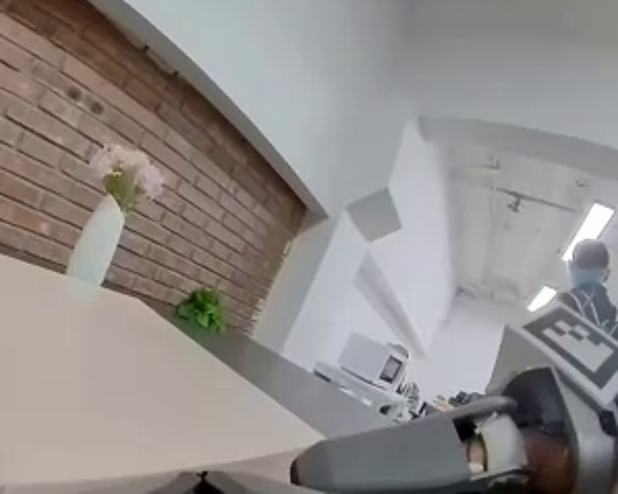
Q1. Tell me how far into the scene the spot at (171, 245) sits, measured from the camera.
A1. ~1.00 m

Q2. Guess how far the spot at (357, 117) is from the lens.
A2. ~1.63 m

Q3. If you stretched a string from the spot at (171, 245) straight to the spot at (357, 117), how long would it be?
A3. ~1.15 m

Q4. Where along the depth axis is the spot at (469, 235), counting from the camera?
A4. ~4.48 m

